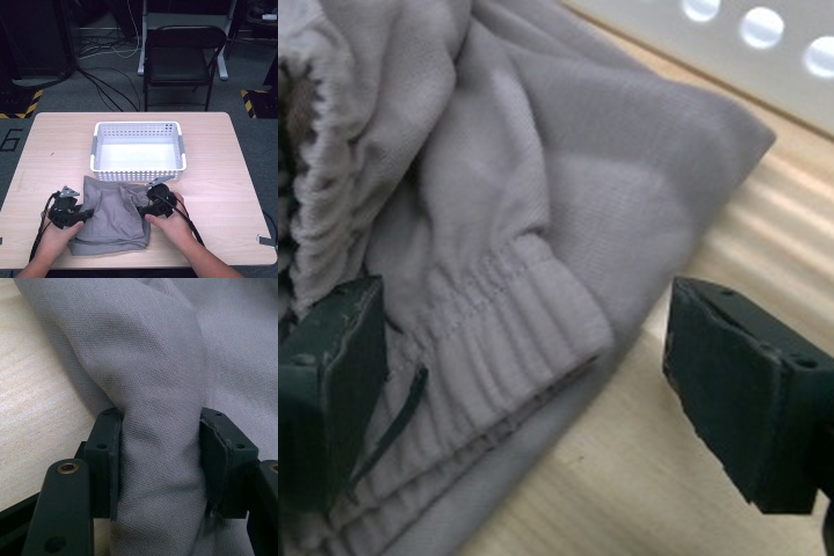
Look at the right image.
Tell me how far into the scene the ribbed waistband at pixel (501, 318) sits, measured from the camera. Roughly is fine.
about 4 inches
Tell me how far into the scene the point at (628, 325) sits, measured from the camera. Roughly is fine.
about 4 inches
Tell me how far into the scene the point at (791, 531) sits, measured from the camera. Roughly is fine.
about 4 inches
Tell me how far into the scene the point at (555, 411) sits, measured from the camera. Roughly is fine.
about 4 inches
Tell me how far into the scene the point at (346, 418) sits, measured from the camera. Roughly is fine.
about 3 inches
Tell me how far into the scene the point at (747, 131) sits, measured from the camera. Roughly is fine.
about 4 inches
